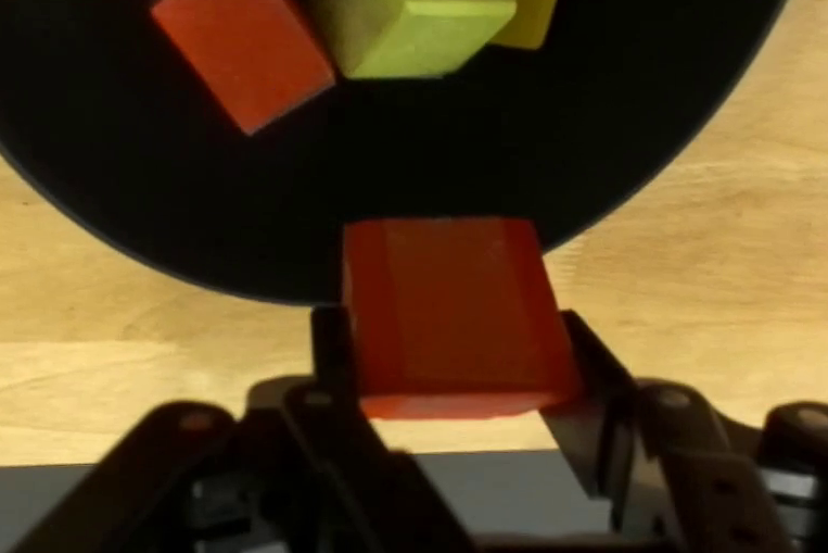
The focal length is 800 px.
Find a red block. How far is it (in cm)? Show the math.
Pixel: (246, 41)
Endpoints: (198, 77), (294, 2)
Span in the image = √((294 - 198)² + (77 - 2)²) = 122 px
Actual span ≈ 2.7 cm
Distance from the camera = focal length × actual span / span in the image = 800 × 2.7 / 122 = 17.7 cm
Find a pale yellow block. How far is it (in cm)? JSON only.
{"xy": [414, 7], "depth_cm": 16.7}
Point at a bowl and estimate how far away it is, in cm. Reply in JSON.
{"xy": [73, 137], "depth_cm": 17.4}
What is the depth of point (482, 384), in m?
0.146
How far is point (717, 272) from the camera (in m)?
0.294
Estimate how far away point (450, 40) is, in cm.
18.2
